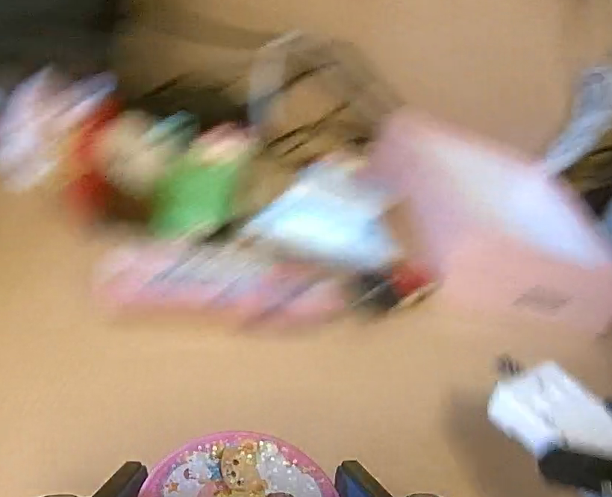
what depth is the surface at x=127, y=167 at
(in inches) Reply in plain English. In camera coordinates, the surface at x=127, y=167 has a depth of 12.2 inches.
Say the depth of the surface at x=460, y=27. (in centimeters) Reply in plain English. Measured from the camera, the surface at x=460, y=27 is 51.2 centimeters away.
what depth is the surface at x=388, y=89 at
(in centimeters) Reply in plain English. Looking through the camera, the surface at x=388, y=89 is about 54.2 centimeters away.
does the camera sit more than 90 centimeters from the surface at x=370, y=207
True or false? False
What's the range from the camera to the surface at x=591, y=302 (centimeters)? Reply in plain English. The surface at x=591, y=302 sits 42.7 centimeters from the camera.
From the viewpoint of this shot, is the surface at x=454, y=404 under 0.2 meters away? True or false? False
